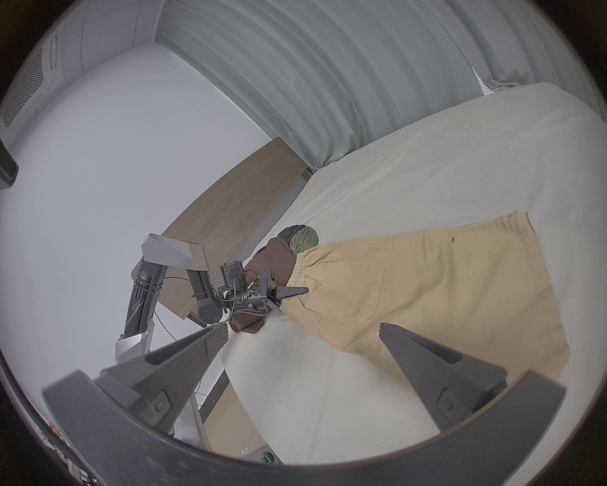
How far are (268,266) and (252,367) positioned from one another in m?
0.327

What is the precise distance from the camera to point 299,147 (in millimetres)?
1305

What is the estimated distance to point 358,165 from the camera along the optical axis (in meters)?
0.818

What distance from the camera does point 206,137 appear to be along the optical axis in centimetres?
99.1

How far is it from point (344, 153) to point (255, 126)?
830 mm

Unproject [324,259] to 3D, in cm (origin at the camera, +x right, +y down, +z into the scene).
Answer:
(5.1, 3.8, 38.2)

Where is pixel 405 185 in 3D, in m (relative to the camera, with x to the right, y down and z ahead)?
(0.304, -0.172, 0.421)

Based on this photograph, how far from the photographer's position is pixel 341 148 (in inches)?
45.60

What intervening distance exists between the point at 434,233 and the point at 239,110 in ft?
5.584

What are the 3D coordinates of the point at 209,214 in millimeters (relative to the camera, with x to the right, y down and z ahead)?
(-571, -175, 913)

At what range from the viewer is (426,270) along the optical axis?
0.703ft

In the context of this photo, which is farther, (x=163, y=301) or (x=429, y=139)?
(x=163, y=301)

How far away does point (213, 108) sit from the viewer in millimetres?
1028

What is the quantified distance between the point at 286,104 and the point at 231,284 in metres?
1.361

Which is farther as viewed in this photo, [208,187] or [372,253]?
[208,187]

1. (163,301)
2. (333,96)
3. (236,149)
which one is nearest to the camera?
(163,301)

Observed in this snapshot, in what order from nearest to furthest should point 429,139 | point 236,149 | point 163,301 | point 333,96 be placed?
point 429,139 → point 163,301 → point 333,96 → point 236,149

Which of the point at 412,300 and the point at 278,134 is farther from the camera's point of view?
the point at 278,134

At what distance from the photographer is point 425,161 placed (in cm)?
42.0

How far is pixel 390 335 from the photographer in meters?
0.080

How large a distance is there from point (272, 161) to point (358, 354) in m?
1.352

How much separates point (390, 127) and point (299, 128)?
708 mm

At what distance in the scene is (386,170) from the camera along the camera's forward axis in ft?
1.864
